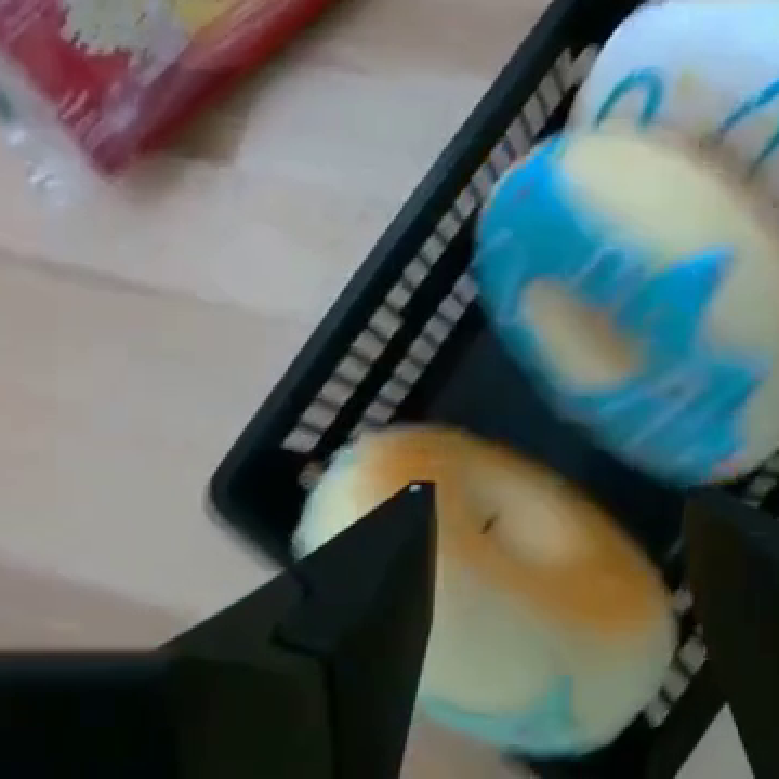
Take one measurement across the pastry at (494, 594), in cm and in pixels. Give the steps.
True span ≈ 7.7 cm
Opposite edges: (346, 446), (626, 726)
Span in the image = √((626 − 346)² + (726 − 446)²) = 396 px
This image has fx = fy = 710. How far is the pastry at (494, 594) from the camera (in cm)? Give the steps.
Distance = focal length × true span / span in the image = 710 × 7.7 / 396 = 13.8 cm
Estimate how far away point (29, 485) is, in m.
0.226
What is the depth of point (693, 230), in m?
0.127
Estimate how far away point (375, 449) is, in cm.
14.3
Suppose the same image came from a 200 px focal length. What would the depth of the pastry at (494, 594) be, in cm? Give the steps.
Distance = focal length × true span / span in the image = 200 × 7.7 / 396 = 3.9 cm
